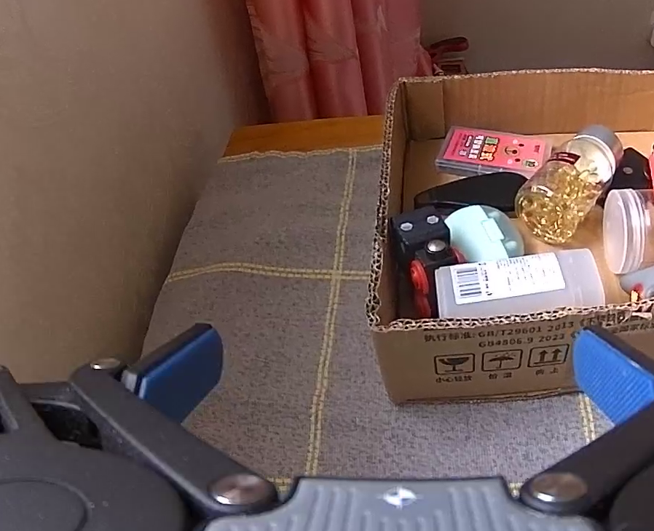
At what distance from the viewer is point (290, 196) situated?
437mm

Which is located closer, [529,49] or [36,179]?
[36,179]

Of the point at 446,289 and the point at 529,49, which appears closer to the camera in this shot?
the point at 446,289

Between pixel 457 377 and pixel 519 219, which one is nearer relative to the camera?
pixel 457 377

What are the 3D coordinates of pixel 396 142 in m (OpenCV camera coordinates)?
(0.050, -0.089, 0.384)

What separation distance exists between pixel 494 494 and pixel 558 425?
0.246 metres

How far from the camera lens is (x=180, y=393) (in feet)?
0.391

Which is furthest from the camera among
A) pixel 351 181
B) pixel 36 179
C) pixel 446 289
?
pixel 351 181

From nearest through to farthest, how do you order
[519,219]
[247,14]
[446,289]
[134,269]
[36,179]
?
[446,289] < [36,179] < [519,219] < [134,269] < [247,14]

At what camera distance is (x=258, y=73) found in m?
0.688

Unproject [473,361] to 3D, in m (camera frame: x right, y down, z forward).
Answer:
(0.072, 0.049, 0.263)

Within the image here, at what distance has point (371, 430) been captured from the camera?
0.297 meters

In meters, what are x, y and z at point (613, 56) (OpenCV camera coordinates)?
(0.729, -0.528, 1.174)

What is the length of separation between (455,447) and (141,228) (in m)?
0.287

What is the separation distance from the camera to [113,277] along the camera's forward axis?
1.245 feet

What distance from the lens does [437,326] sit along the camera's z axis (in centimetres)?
24.4

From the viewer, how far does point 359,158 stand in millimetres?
463

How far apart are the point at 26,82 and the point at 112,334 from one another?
185mm

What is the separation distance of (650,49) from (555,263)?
1261mm

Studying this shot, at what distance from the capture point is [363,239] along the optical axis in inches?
15.68

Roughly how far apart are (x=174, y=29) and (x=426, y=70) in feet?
2.232

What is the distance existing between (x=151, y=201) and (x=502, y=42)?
107.4 cm

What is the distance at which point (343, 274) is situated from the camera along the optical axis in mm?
382
